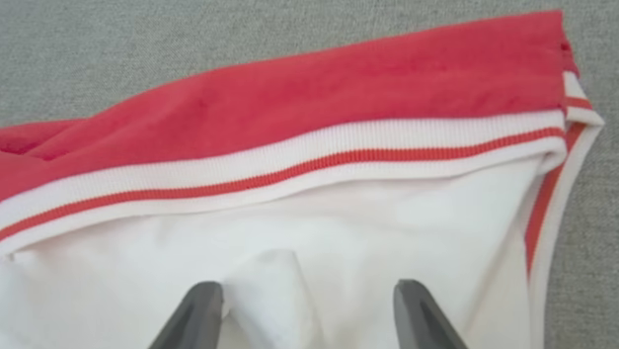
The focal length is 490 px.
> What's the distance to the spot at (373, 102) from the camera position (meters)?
0.135 m
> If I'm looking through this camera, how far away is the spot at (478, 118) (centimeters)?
12.4 cm
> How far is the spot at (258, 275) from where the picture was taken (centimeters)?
11.1 cm
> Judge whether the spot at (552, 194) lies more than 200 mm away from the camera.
no
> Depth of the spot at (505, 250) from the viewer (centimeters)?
11.0 cm
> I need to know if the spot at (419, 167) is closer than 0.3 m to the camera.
yes
